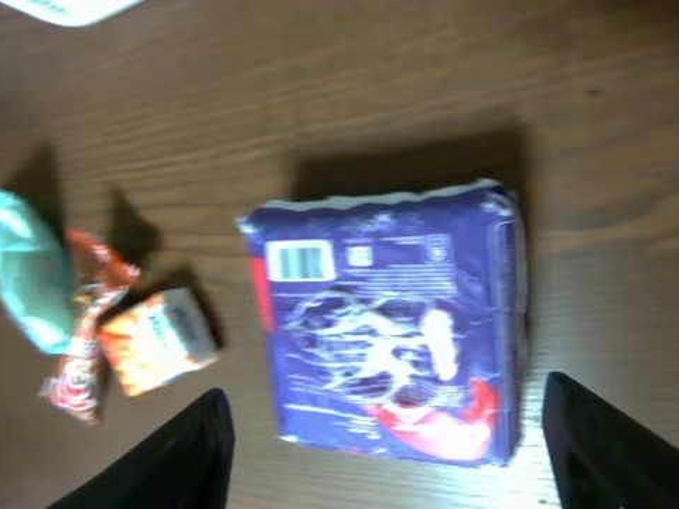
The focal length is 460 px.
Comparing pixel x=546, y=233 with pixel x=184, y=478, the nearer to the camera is pixel x=184, y=478.
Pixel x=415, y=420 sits twenty centimetres from the camera.
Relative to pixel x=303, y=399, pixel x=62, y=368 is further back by thirteen centimetres.
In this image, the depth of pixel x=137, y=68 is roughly thirty centimetres.
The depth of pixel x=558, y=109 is twenty centimetres.
